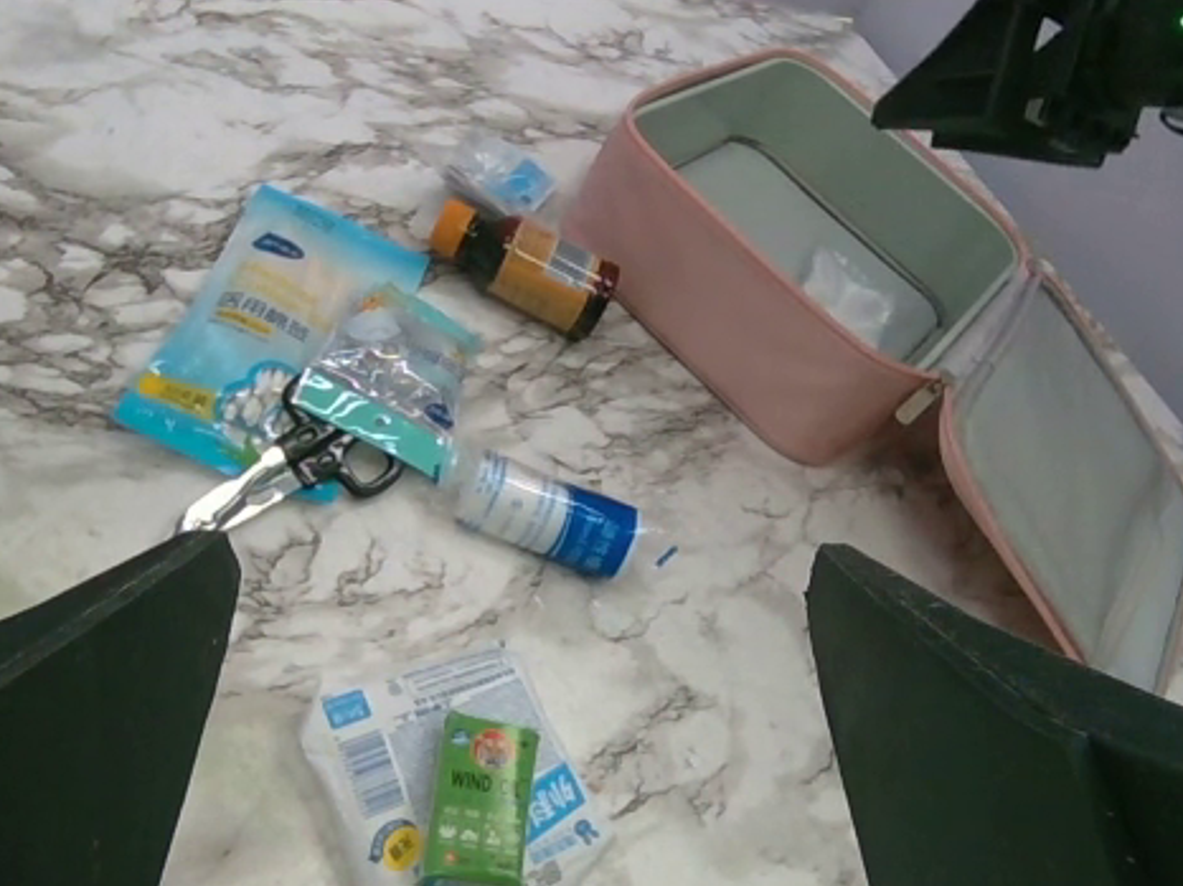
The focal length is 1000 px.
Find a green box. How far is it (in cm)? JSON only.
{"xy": [486, 757], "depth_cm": 35.3}
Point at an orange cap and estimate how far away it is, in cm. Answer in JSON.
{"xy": [458, 217], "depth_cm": 51.7}
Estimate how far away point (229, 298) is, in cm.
44.9
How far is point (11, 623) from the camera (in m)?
0.10
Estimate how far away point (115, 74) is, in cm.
52.7
